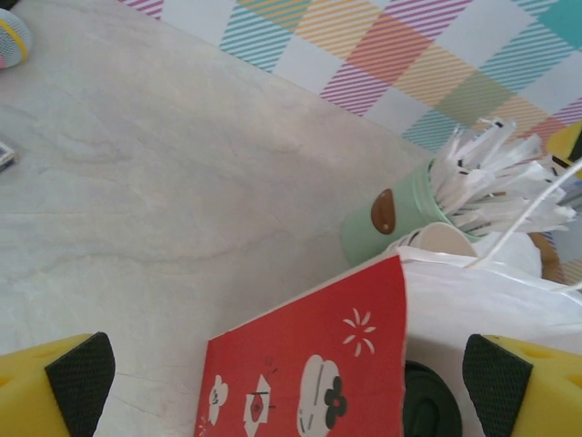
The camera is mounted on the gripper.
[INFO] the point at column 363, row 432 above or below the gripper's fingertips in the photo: Below.
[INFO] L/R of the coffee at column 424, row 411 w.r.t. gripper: Right.
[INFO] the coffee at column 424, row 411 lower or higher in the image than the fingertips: Lower.
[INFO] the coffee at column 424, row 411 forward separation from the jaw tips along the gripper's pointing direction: 121 millimeters.
